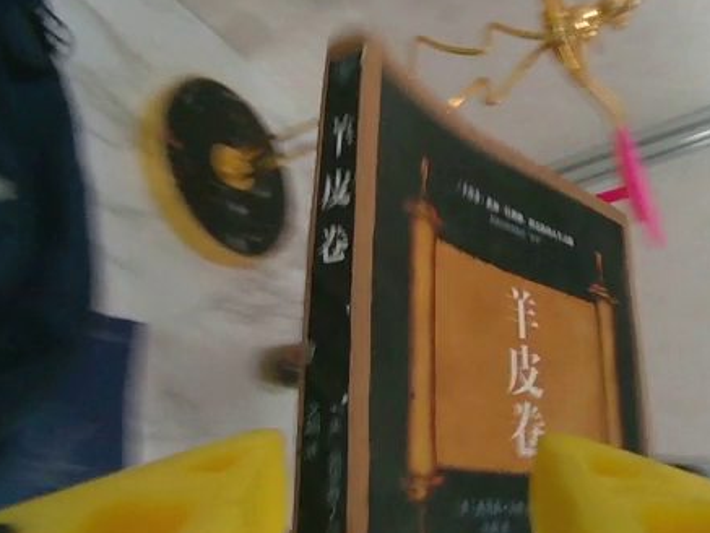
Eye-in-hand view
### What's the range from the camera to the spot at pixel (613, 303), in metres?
0.225 m

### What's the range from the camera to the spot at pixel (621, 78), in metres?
0.640 m

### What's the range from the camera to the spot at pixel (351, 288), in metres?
0.139 m

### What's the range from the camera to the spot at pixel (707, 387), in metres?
0.646 m

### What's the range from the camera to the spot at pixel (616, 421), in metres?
0.208 m

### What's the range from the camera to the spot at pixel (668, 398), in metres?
0.665 m

